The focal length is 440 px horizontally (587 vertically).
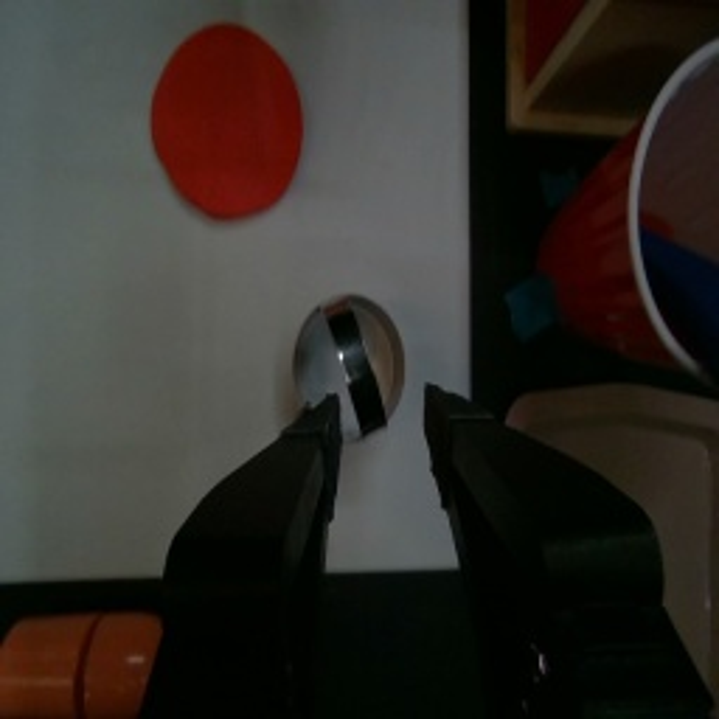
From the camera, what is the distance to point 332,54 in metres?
0.250

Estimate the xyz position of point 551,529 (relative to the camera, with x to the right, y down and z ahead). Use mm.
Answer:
(32, 21, 73)

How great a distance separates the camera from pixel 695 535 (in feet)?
0.865

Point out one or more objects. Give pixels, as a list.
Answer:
- cutter (352, 358)

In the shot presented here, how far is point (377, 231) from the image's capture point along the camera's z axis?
0.822ft

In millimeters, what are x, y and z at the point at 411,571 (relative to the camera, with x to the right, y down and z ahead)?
(30, 90, 249)

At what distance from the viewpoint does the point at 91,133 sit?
237mm

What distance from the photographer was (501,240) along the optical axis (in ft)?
0.843

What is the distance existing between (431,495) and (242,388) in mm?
115

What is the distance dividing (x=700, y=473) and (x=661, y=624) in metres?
0.253

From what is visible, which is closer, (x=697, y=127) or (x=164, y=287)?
(x=697, y=127)

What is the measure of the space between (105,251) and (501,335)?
0.224 m

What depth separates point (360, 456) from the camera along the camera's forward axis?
0.811 feet

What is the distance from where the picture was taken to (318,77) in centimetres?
24.9

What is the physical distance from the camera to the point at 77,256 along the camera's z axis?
0.235 m

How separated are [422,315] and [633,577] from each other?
18.7 centimetres

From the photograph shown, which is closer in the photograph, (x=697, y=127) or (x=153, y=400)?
(x=697, y=127)
